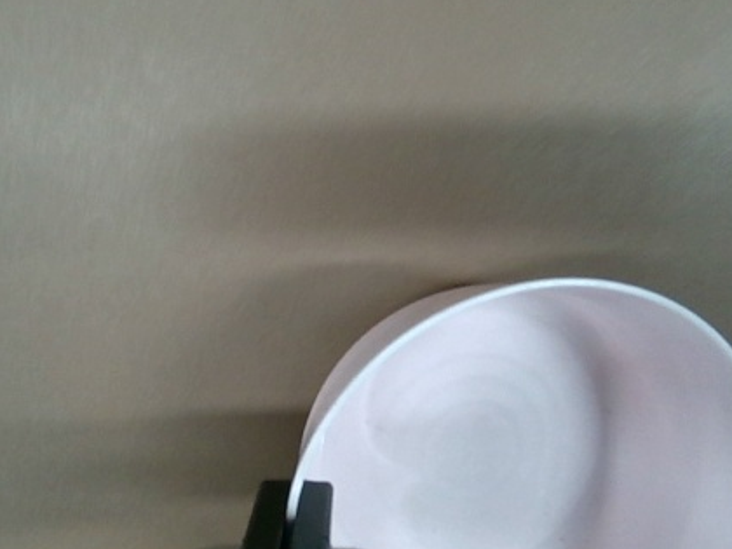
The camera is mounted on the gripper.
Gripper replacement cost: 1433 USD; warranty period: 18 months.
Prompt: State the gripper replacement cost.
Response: The gripper replacement cost is 1433 USD.

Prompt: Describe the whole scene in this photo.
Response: A pale pink, round, open container sits on a plain brownish surface, with its rim running off the edge of the picture. Two dark gripper tips are at its rim, one on each side of the wall. Soft shadows fall across the surface, and the container looks empty.

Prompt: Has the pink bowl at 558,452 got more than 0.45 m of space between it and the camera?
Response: no

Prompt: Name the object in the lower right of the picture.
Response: It is a pale pink round bowl or cup.

